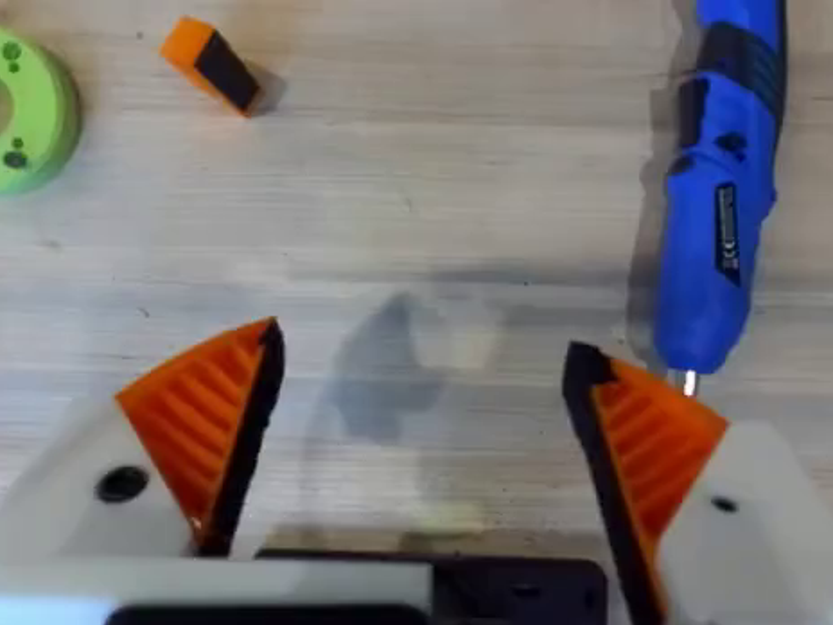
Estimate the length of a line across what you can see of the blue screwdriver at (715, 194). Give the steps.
Real size ≈ 5.2 cm
Opposite edges: (667, 190), (774, 201)
Size in the image = sqrt((774 - 667)^2 + (201 - 190)^2) = 108 px
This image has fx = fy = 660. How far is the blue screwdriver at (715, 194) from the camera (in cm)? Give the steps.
Depth = focal length * real size / size in the image = 660 * 5.2 / 108 = 31.8 cm
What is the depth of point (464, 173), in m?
0.366
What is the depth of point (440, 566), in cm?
36.2
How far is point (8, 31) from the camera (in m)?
0.347
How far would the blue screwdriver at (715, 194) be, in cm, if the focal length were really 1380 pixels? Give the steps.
Depth = focal length * real size / size in the image = 1380 * 5.2 / 108 = 66.4 cm
